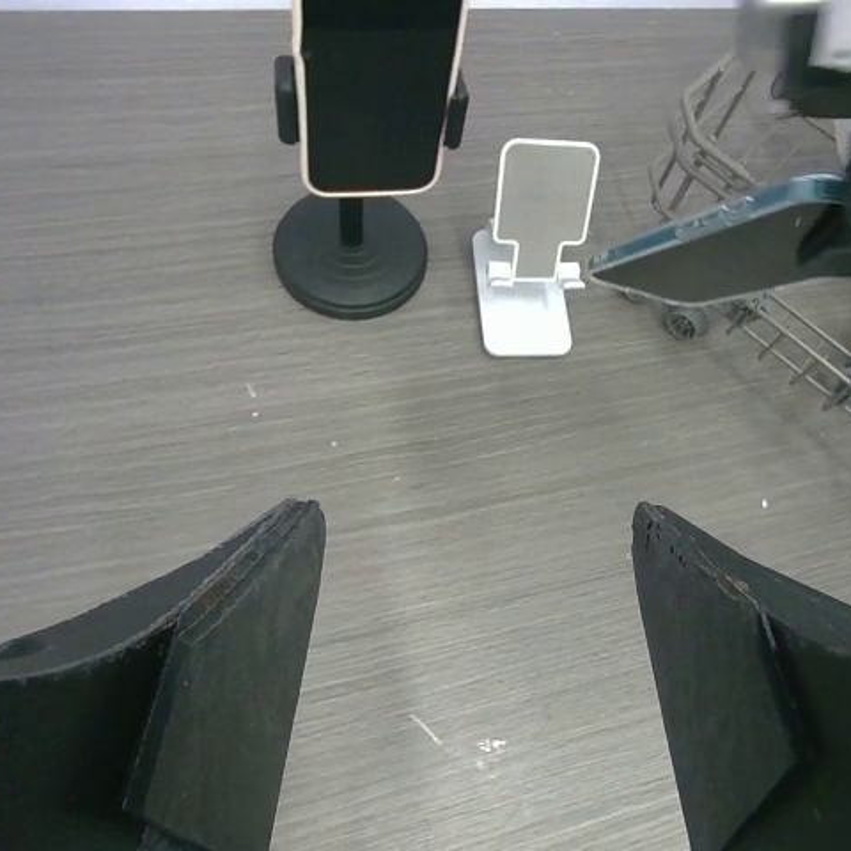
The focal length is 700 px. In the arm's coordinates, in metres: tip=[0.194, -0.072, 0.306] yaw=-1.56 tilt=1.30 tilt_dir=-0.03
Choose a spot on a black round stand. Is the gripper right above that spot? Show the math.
Black round stand: pixel (351, 256)
Where the gripper would land: (404, 659)
Gap right in the image ≈ -0.050 m
Gap up in the image ≈ 0.272 m
Image right, in the arm's axes = (cos(yaw), sin(yaw)) = (cos(-1.56), sin(-1.56)) = (0.011, -1.000)
Image up, in the arm's axes = (-sin(yaw), cos(yaw)) = (1.000, 0.011)
Move = gap right × image right + gap up × image up = -0.050 × (0.011, -1.000) + 0.272 × (1.000, 0.011) = (0.271, 0.053) m
Goal = tip + move = (0.194, -0.072) + (0.271, 0.053) = (0.465, -0.019) m
Distance to move = √(0.271² + 0.053²) = 0.276 m
Lined up (within 0.02 m)? 0.276 ≥ 0.02, so no
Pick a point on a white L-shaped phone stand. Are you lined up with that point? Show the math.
White L-shaped phone stand: pixel (548, 178)
Where the gripper would land: (404, 659)
Gap right in the image ≈ 0.074 m
Gap up in the image ≈ 0.282 m
Image right, in the arm's axes = (cos(yaw), sin(yaw)) = (cos(-1.56), sin(-1.56)) = (0.011, -1.000)
Image up, in the arm's axes = (-sin(yaw), cos(yaw)) = (1.000, 0.011)
Move = gap right × image right + gap up × image up = 0.074 × (0.011, -1.000) + 0.282 × (1.000, 0.011) = (0.283, -0.071) m
Goal = tip + move = (0.194, -0.072) + (0.283, -0.071) = (0.477, -0.143) m
Distance to move = √(0.283² + (-0.071)²) = 0.292 m
Lined up (within 0.02 m)? 0.292 ≥ 0.02, so no
